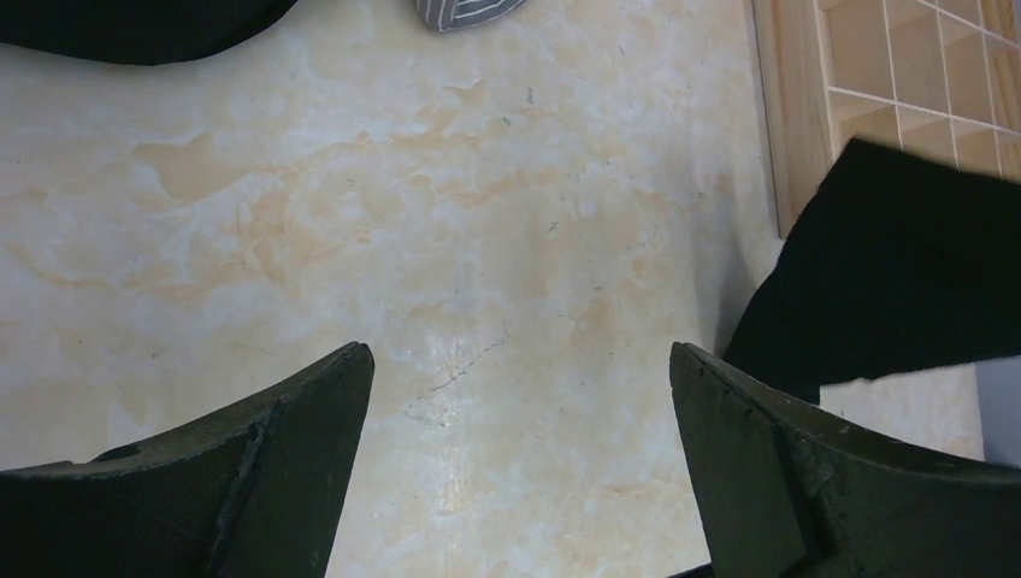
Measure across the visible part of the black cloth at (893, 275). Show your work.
True size ≈ 12.5 cm
Opposite edges: (865, 377), (926, 161)
Size in pixels = √((926 − 865)² + (377 − 161)²) = 224 px
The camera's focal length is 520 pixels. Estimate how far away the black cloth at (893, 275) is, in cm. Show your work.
Depth = focal length × true size / size in pixels = 520 × 12.5 / 224 = 29.0 cm
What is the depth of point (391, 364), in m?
0.264
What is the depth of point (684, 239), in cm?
37.7
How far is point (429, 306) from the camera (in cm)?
27.7
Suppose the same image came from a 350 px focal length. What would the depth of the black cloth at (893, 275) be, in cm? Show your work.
Depth = focal length × true size / size in pixels = 350 × 12.5 / 224 = 19.5 cm
